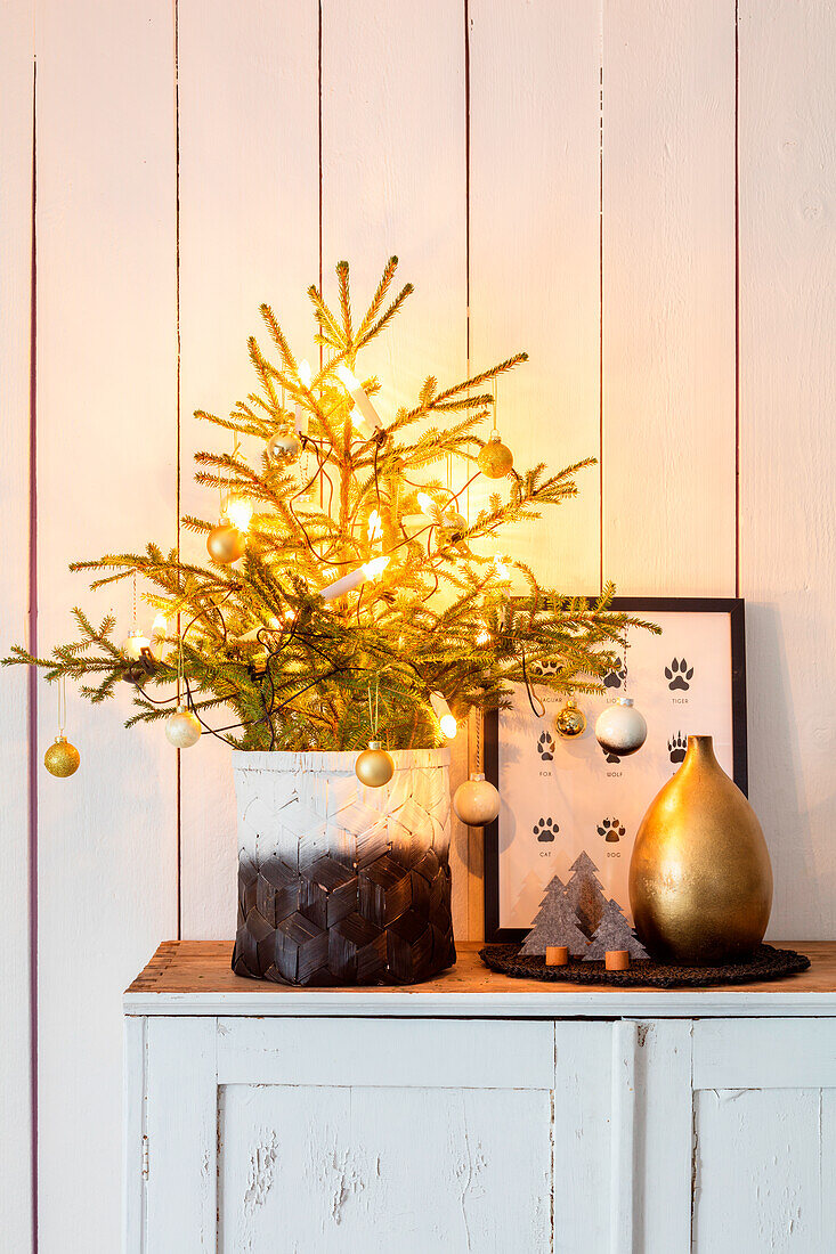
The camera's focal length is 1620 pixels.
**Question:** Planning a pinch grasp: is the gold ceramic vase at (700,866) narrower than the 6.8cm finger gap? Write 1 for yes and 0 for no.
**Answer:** 0

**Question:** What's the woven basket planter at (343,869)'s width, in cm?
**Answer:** 25.5cm

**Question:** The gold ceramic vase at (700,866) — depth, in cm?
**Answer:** 183.3cm

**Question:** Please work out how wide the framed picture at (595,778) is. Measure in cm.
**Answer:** 31.9cm

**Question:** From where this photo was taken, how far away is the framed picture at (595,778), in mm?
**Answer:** 2074mm

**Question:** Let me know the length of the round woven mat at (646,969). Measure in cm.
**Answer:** 35.9cm

